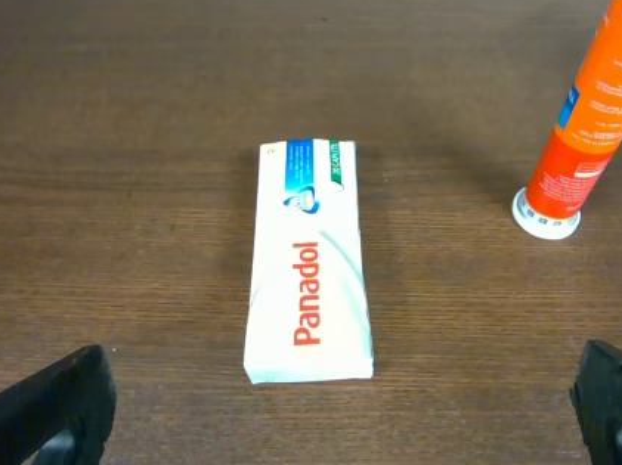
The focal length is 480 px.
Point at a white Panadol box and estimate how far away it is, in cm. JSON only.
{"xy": [309, 344], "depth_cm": 19.1}
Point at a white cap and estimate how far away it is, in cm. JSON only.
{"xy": [545, 228], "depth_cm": 24.9}
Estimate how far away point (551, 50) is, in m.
0.353
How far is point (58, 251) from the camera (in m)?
0.251
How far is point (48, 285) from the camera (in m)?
0.239
